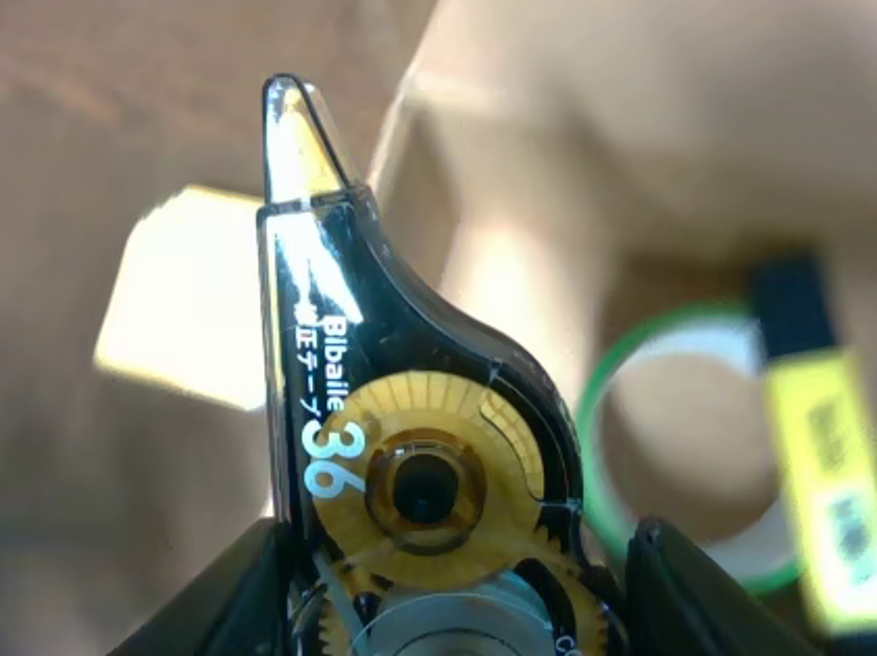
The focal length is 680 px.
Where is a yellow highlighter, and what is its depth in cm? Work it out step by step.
Pixel: (861, 577)
Edges: (779, 261), (873, 636)
Span in pixels = sqrt((873 - 779)^2 + (636 - 261)^2) = 387 px
Physical span ≈ 10.7 cm
Distance from the camera = focal length * physical span / span in pixels = 680 * 10.7 / 387 = 18.8 cm
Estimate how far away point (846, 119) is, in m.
0.175
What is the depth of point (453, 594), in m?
0.077
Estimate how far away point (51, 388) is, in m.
0.303
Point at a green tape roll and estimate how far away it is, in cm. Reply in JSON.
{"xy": [721, 319], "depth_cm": 22.6}
